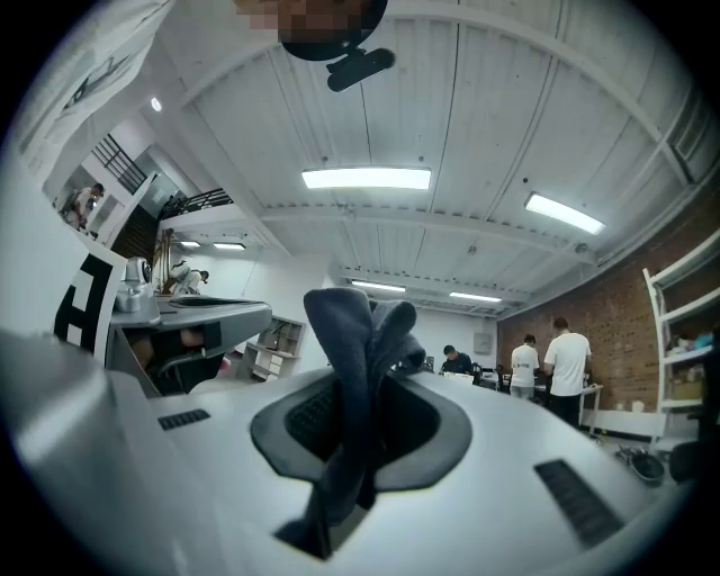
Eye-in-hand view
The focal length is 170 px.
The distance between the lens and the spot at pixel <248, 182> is 2.10 meters.
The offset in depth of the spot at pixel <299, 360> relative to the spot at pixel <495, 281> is -0.52 meters.
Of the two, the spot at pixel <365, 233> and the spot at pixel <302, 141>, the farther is the spot at pixel <365, 233>.
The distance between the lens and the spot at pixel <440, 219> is 2.02 meters.
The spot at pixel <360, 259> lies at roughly 3.73 meters from the camera.
